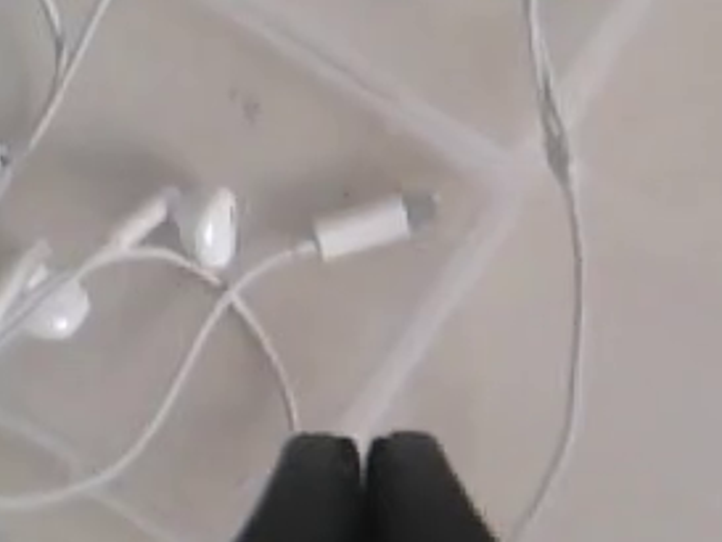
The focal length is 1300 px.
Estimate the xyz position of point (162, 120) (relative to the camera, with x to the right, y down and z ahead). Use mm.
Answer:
(-40, -30, 260)

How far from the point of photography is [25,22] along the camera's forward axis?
0.26 m

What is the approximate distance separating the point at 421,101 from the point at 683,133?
0.06 m

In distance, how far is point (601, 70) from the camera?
0.893 ft

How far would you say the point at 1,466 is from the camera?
0.26m

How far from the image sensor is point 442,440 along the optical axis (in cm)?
27.2

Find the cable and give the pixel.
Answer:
(366, 228)

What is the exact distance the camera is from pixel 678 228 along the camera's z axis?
0.905 feet

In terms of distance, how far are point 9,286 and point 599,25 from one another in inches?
5.20

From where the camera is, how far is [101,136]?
25.9 cm

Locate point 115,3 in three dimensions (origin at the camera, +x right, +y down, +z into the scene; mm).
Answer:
(-49, -54, 258)

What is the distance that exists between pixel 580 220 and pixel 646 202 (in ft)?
0.05

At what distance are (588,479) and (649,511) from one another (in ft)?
0.05

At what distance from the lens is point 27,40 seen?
0.26m

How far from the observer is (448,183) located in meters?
0.27
